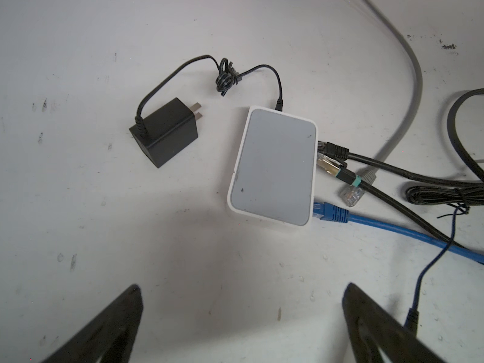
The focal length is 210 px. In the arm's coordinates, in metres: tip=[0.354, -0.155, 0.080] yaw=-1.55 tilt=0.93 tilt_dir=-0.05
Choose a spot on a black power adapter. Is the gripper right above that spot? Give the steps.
Black power adapter: pixel (168, 132)
Where the gripper would land: (229, 291)
Offset right in the image ~ -0.054 m
Offset up in the image ~ 0.108 m
Image right, in the arm's axes = (cos(yaw), sin(yaw)) = (cos(-1.55), sin(-1.55)) = (0.021, -1.000)
Image up, in the arm's axes = (-sin(yaw), cos(yaw)) = (1.000, 0.021)
Move = offset right * image right + offset up * image up = -0.054 * (0.021, -1.000) + 0.108 * (1.000, 0.021) = (0.107, 0.056) m
Goal = tip + move = (0.354, -0.155) + (0.107, 0.056) = (0.461, -0.099) m
Distance to move = sqrt(0.107**2 + 0.056**2) = 0.121 m
Lined up (within 0.02 m)? 0.121 >= 0.02, so no
